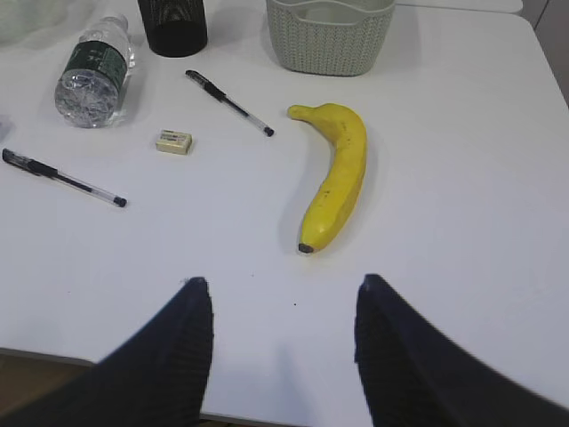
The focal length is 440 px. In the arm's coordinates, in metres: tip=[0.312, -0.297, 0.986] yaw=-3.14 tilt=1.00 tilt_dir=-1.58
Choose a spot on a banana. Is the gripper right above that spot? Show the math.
Banana: pixel (339, 124)
Where the gripper would land: (272, 405)
Gap right in the picture ≈ 0.067 m
Gap up in the picture ≈ 0.257 m
Picture right, in the arm's axes = (cos(yaw), sin(yaw)) = (cos(-3.14), sin(-3.14)) = (-1.000, -0.002)
Picture up, in the arm's axes = (-sin(yaw), cos(yaw)) = (0.002, -1.000)
Move = gap right × picture right + gap up × picture up = 0.067 × (-1.000, -0.002) + 0.257 × (0.002, -1.000) = (-0.066, -0.257) m
New position = tip + move = (0.312, -0.297) + (-0.066, -0.257) = (0.246, -0.554) m
Distance to move = √((-0.066)² + (-0.257)²) = 0.265 m
Lined up (within 0.02 m)? 0.265 ≥ 0.02, so no
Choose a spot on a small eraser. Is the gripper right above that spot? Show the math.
Small eraser: pixel (174, 142)
Where the gripper would land: (272, 405)
Gap right in the picture ≈ -0.102 m
Gap up in the picture ≈ 0.251 m
Picture right, in the arm's axes = (cos(yaw), sin(yaw)) = (cos(-3.14), sin(-3.14)) = (-1.000, -0.002)
Picture up, in the arm's axes = (-sin(yaw), cos(yaw)) = (0.002, -1.000)
Move = gap right × picture right + gap up × picture up = -0.102 × (-1.000, -0.002) + 0.251 × (0.002, -1.000) = (0.103, -0.251) m
New position = tip + move = (0.312, -0.297) + (0.103, -0.251) = (0.415, -0.548) m
Distance to move = √(0.103² + (-0.251)²) = 0.271 m
Lined up (within 0.02 m)? 0.271 ≥ 0.02, so no
